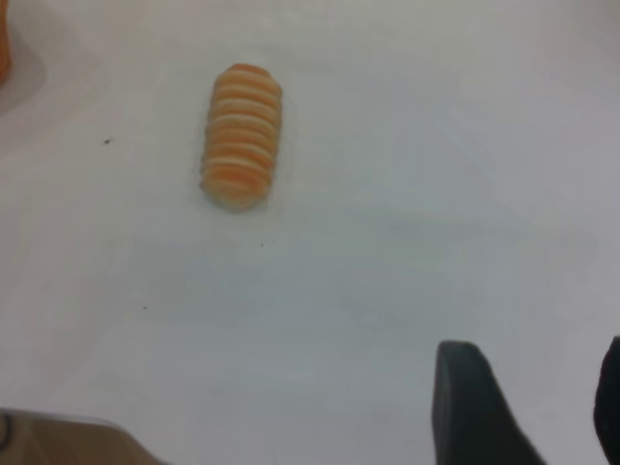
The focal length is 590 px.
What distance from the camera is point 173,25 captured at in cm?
61.9

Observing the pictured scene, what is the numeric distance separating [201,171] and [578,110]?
36.1cm

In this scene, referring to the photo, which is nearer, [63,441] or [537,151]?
[63,441]

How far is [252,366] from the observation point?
43.4 centimetres

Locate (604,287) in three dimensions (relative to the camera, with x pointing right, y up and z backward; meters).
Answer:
(0.238, -0.040, -0.472)

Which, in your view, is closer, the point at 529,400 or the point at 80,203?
the point at 529,400

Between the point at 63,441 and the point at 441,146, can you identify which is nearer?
the point at 63,441

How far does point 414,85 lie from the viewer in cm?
58.1

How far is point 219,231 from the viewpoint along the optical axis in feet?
1.618

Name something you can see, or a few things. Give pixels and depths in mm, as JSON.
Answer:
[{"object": "long bread", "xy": [240, 136], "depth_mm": 492}]

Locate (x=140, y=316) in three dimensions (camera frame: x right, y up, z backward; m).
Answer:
(-0.126, -0.061, -0.453)

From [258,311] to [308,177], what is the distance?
0.442ft

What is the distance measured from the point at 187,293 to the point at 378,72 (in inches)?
11.61

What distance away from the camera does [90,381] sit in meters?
0.427

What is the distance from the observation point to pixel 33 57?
1.940 ft

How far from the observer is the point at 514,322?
1.496 feet

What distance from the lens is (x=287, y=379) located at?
430mm

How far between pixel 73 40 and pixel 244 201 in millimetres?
277
